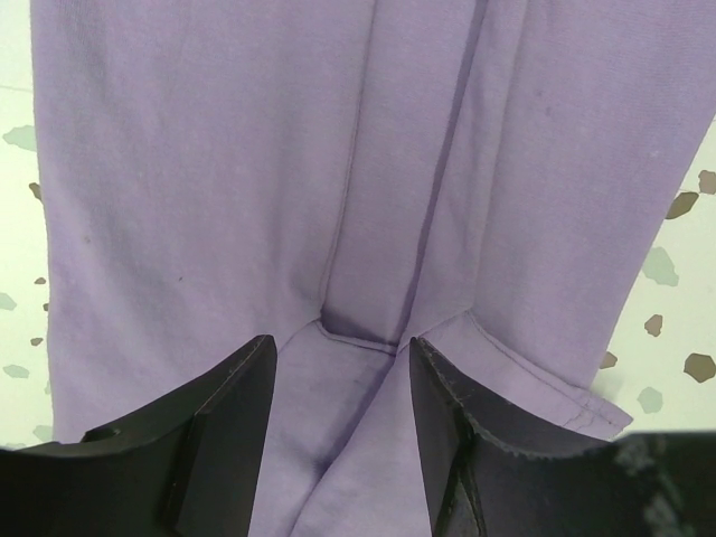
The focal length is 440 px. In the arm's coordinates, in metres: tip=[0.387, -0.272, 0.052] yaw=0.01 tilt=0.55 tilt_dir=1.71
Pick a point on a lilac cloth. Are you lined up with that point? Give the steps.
Lilac cloth: pixel (341, 178)
Spot straight below the gripper: (351, 303)
Offset right in the image ≈ -0.003 m
Offset up in the image ≈ 0.052 m
Image right, in the arm's axes = (cos(yaw), sin(yaw)) = (cos(0.01), sin(0.01)) = (1.000, 0.010)
Image up, in the arm's axes = (-sin(yaw), cos(yaw)) = (-0.010, 1.000)
Move = offset right × image right + offset up × image up = -0.003 × (1.000, 0.010) + 0.052 × (-0.010, 1.000) = (-0.004, 0.052) m
New position = tip + move = (0.387, -0.272) + (-0.004, 0.052) = (0.383, -0.220) m
Length of the move = √((-0.004)² + 0.052²) = 0.052 m
Lined up (within 0.02 m)? 0.052 ≥ 0.02, so no
